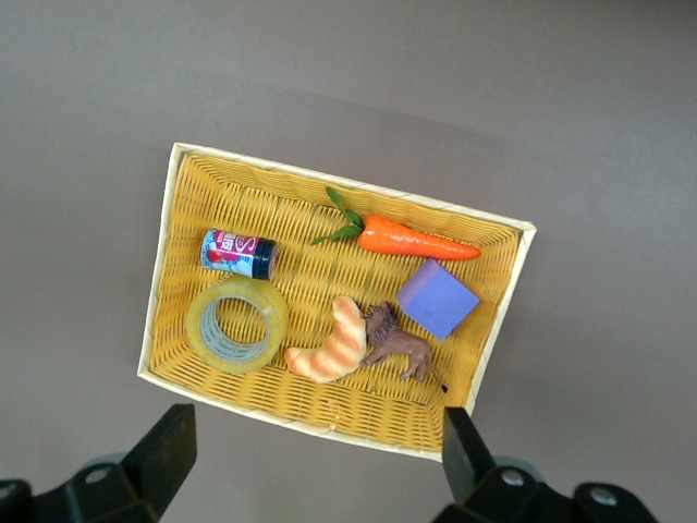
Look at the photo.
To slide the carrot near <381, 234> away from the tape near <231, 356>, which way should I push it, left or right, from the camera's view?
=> right
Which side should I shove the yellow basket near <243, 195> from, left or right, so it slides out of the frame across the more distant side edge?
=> left
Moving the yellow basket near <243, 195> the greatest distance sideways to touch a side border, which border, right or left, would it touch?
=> right
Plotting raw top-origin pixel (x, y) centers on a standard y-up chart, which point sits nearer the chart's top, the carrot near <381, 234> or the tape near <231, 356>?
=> the tape
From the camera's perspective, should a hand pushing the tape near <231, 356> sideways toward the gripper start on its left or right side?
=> left
